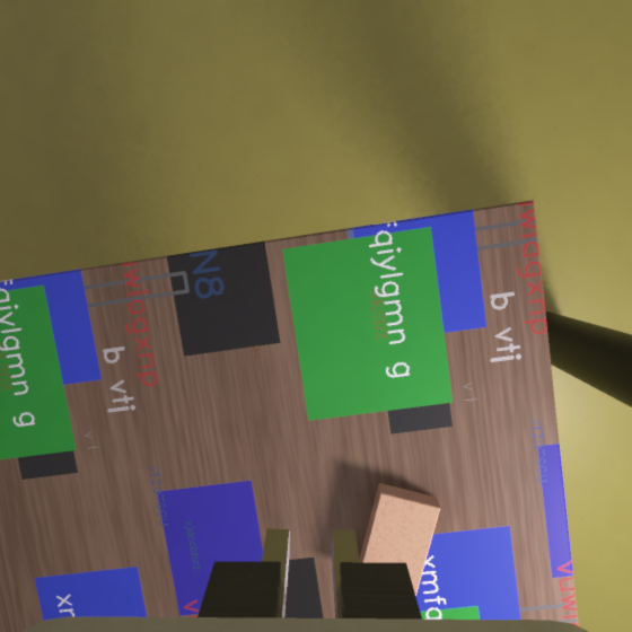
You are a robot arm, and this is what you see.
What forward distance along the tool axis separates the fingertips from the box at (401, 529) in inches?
The box is 11.4 inches ahead.
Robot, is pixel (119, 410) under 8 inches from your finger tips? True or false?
false
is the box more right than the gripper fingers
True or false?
true
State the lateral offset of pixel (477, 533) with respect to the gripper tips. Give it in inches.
Close to 5.9 inches right.
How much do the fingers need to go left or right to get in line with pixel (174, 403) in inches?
I'd say 5.0 inches left.
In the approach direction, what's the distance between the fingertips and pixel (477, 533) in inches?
12.1 inches.
